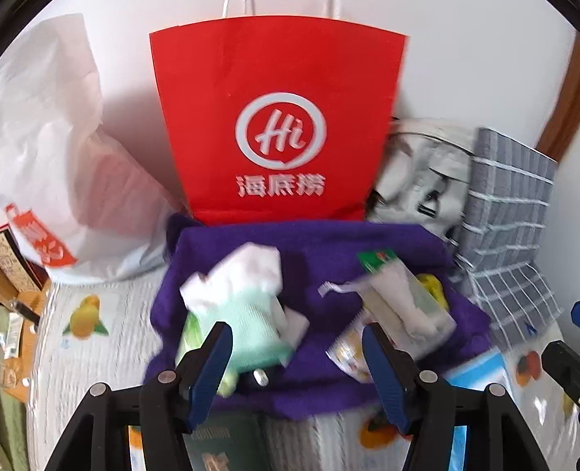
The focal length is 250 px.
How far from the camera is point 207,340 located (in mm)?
91

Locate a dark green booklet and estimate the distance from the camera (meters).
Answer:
(228,461), 0.120 meters

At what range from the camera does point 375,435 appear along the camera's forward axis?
0.179 meters

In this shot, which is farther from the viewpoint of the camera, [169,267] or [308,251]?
[308,251]

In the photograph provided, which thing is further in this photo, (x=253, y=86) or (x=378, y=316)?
(x=378, y=316)

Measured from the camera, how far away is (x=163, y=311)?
225 mm

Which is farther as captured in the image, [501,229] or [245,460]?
[501,229]

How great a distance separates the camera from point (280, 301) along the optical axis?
0.276 m

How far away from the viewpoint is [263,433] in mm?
147

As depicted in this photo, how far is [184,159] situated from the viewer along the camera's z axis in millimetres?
243

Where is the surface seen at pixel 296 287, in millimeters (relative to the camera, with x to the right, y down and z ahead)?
(8, 60, 288)

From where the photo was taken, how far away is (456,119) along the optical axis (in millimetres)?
334

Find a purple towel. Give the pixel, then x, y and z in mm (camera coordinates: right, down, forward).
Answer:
[322, 243], at (41, 10, 319)

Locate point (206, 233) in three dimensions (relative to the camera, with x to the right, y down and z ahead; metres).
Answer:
(-0.102, -0.004, 0.300)

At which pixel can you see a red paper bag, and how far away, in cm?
(276, 113), 21.4 cm

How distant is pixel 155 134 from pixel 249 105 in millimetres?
180

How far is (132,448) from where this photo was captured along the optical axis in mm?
148

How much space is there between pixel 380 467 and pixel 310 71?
14.76 inches

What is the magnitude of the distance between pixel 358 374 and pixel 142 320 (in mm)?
251

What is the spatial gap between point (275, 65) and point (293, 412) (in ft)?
0.964
